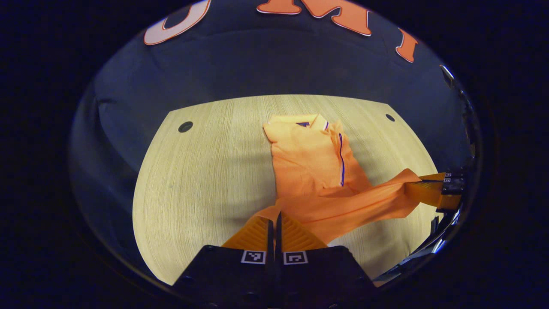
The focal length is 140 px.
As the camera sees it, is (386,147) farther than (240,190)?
Yes

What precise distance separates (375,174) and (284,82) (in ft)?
1.398

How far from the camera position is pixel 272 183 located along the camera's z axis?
0.918ft

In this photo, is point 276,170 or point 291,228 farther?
point 276,170

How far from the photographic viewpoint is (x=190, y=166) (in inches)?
12.17

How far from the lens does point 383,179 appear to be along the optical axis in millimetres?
279

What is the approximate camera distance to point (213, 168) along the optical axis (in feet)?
0.999

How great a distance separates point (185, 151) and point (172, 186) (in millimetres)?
123

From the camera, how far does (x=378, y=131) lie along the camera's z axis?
0.386 meters

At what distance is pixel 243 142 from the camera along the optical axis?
1.144 feet

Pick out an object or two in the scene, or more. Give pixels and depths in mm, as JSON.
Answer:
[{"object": "orange shirt", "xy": [315, 165], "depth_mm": 293}, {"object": "pale wooden table", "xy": [201, 180], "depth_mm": 285}, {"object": "dark booth wall", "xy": [274, 64], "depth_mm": 326}]

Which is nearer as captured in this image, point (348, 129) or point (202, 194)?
point (202, 194)

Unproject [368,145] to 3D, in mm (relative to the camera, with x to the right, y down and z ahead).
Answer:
(286, -43, 344)

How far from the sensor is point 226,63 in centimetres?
30.7

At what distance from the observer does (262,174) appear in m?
0.293

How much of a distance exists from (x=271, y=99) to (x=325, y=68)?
24.0 cm

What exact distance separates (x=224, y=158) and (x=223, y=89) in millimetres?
289

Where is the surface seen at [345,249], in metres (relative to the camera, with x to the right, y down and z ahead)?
(0.046, 0.068, 0.061)
